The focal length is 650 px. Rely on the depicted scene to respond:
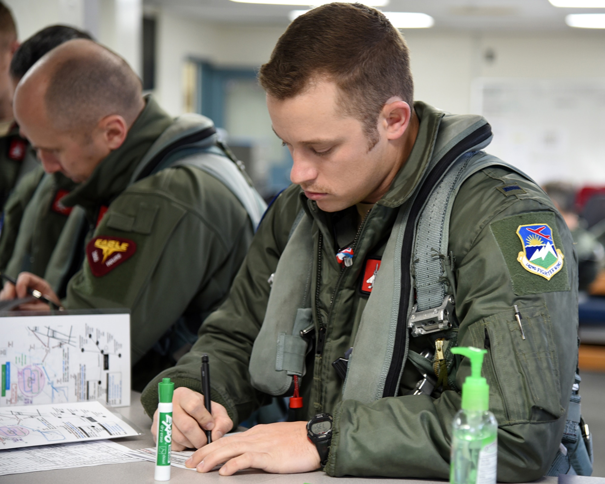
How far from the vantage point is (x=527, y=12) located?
731 cm

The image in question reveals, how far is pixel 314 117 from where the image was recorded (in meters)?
1.14

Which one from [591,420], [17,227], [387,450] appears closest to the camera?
[387,450]

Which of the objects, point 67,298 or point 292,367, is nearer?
point 292,367

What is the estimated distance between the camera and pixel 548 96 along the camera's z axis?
820 cm

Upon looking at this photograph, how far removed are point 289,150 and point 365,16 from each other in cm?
29

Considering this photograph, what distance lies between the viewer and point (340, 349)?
4.11ft

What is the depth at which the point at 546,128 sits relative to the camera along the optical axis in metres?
8.21

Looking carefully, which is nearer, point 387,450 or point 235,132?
point 387,450

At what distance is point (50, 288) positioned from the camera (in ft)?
6.30

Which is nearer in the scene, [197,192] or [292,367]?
[292,367]

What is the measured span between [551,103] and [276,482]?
814 centimetres

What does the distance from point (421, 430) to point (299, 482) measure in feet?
0.69

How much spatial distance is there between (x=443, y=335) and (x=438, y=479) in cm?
23

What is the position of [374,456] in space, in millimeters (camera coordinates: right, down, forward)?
(113, 334, 1007)

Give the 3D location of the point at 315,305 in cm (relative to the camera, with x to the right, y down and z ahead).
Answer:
(3, 13, 131)

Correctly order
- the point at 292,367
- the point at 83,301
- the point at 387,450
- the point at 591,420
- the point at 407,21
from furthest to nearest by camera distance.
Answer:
the point at 407,21 → the point at 591,420 → the point at 83,301 → the point at 292,367 → the point at 387,450

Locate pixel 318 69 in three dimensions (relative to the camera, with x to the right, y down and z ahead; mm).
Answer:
(28, -306, 1143)

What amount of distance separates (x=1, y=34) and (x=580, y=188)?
22.6 ft

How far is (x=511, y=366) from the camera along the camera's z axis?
3.21 ft

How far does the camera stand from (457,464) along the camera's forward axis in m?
0.81

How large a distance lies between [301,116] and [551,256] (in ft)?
1.59

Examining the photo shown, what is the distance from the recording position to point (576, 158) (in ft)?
26.5
